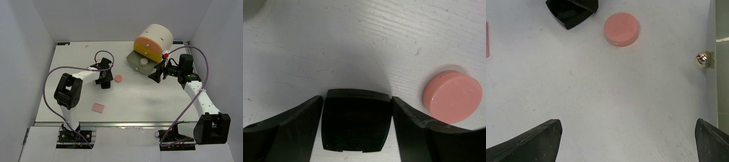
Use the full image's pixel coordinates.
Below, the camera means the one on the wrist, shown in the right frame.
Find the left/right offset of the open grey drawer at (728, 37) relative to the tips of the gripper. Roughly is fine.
right by 0.15 metres
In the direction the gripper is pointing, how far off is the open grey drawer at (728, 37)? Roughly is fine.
0.24 metres
